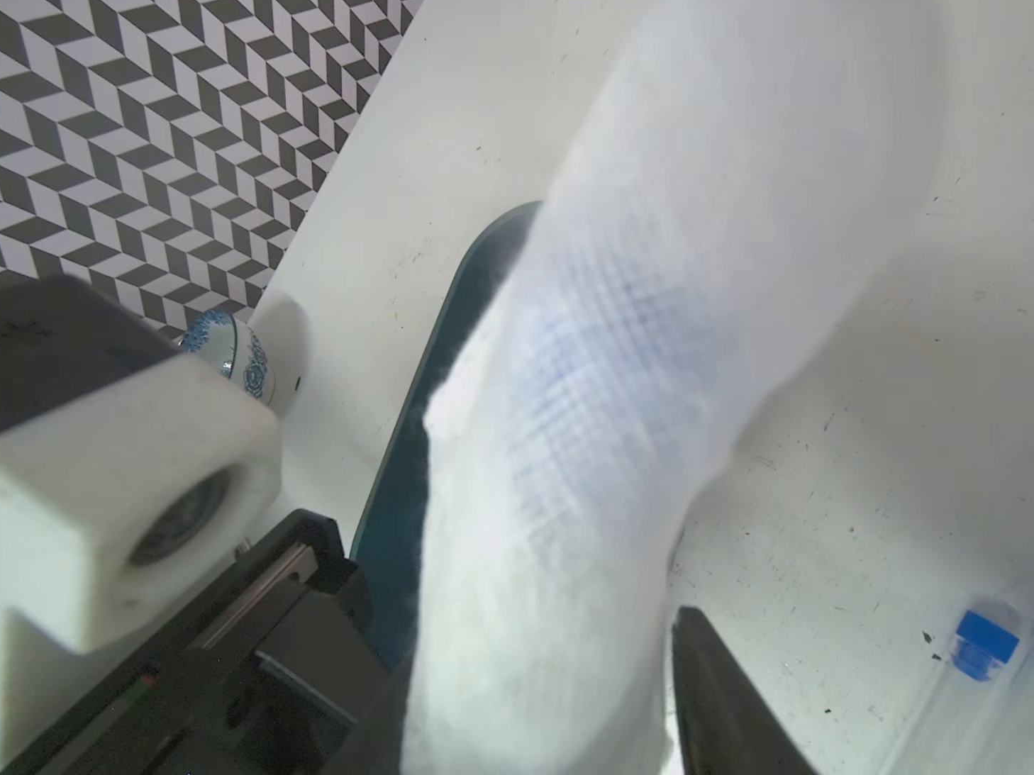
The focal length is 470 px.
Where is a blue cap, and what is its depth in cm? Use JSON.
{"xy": [990, 643], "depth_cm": 17.8}
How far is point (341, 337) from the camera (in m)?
0.421
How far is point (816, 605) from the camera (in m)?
0.207
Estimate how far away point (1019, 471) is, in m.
0.188
